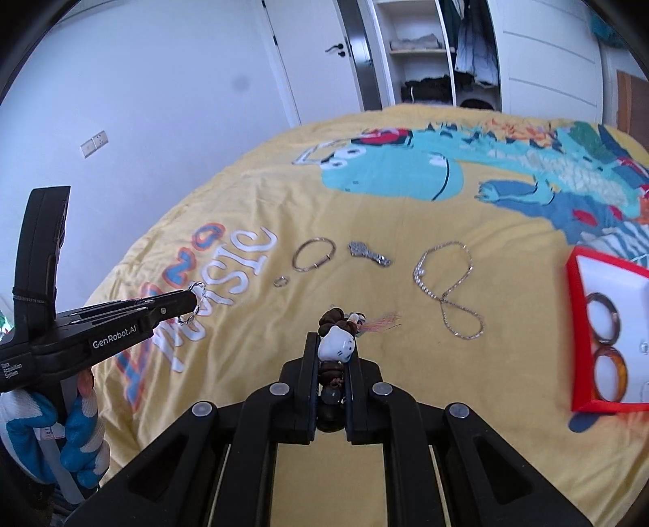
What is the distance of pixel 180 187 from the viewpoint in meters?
1.34

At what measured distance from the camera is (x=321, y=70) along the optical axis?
1431 millimetres

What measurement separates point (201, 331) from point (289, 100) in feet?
7.75

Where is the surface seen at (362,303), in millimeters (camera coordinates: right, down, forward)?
(37, 30, 285)

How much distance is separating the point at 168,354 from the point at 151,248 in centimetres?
41.7

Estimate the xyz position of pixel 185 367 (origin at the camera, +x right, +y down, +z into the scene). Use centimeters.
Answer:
(-18.1, 11.2, 25.9)

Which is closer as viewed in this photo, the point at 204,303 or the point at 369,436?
the point at 369,436

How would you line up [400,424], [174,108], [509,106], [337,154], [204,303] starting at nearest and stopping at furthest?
[400,424], [204,303], [337,154], [509,106], [174,108]

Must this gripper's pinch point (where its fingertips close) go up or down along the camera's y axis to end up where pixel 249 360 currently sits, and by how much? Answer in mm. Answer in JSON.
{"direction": "down", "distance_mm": 57}

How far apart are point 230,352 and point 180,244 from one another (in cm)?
35.9

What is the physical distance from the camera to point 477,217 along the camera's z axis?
0.33 meters

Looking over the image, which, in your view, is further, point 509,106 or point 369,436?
point 509,106

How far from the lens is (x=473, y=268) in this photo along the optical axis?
0.28m

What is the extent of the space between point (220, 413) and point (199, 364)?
0.24 m

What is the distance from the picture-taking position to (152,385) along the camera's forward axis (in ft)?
0.80

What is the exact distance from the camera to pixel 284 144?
0.86 meters

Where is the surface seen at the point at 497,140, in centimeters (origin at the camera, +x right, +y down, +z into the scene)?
(49.1, -40.0, 53.2)

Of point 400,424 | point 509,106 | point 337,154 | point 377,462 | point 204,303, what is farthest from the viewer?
point 509,106

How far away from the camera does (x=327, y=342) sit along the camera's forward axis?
4.03 inches

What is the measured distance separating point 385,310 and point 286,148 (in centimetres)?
75.9

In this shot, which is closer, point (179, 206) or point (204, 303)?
point (204, 303)

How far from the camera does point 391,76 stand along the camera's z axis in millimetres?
1051

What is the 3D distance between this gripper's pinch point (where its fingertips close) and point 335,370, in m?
0.03

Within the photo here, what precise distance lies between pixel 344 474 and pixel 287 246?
0.33 m

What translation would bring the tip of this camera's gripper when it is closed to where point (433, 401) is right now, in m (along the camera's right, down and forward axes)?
(0.090, 0.074, 0.060)

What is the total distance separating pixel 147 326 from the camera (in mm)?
112

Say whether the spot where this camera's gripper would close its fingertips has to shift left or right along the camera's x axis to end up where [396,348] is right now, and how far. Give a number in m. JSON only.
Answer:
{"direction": "right", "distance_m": 0.064}
